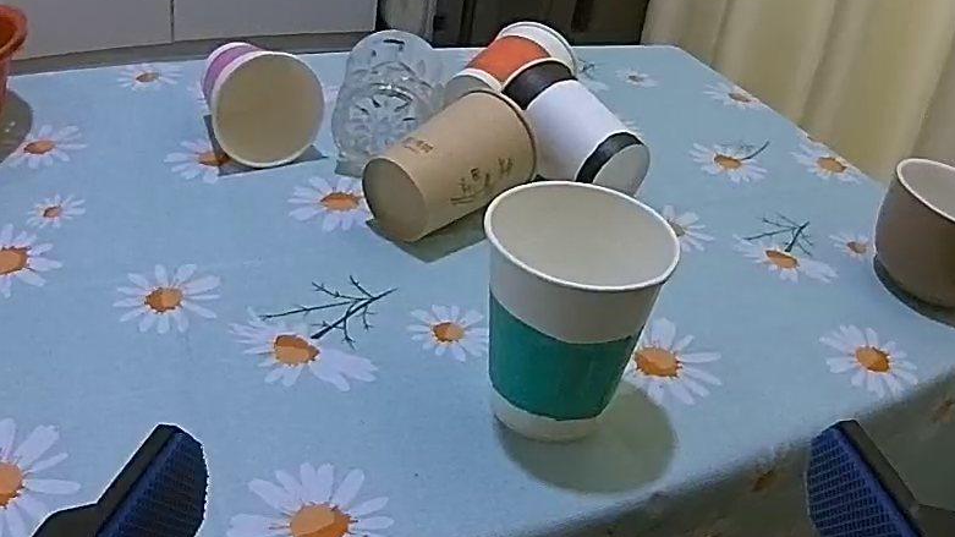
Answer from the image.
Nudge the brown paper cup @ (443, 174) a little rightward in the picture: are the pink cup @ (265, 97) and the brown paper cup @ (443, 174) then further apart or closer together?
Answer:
Further apart.
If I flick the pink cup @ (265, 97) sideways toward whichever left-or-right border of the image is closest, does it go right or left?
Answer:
Left.
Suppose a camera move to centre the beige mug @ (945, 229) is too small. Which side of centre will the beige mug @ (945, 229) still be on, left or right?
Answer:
Right.
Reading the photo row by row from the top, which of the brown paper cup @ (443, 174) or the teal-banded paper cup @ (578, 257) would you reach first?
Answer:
The brown paper cup.
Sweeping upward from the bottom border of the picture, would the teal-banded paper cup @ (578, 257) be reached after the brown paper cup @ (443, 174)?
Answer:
No.
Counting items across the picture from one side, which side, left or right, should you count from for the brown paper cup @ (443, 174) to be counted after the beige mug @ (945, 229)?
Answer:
Right.
